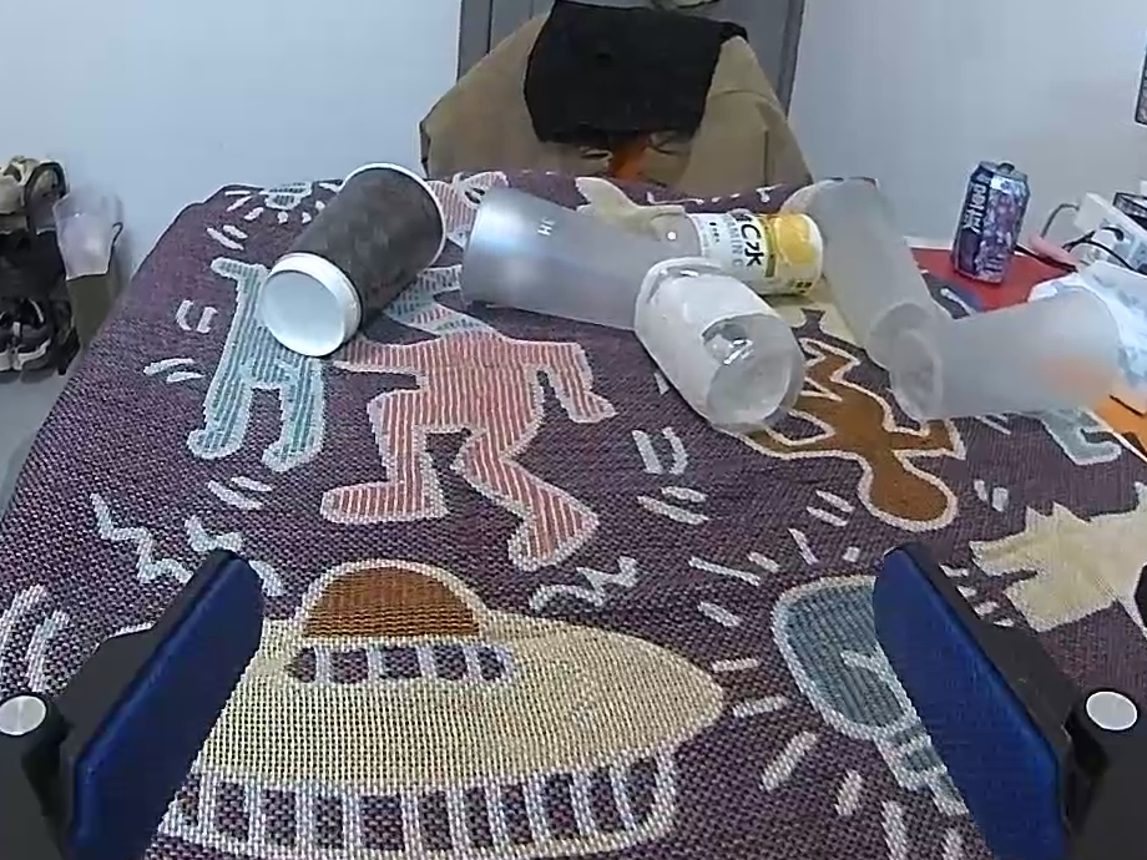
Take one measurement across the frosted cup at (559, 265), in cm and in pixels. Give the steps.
Physical size ≈ 7.1 cm
Edge pixels: (545, 313), (577, 211)
Size in the image = √((577 - 545)² + (313 - 211)²) = 107 px
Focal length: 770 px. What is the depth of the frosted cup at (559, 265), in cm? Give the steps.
Distance from the camera = focal length × physical size / size in the image = 770 × 7.1 / 107 = 51.1 cm
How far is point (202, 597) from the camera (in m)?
0.09
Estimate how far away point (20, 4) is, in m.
1.42
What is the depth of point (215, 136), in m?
1.72
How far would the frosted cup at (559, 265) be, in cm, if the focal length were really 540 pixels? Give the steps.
Distance from the camera = focal length × physical size / size in the image = 540 × 7.1 / 107 = 35.8 cm
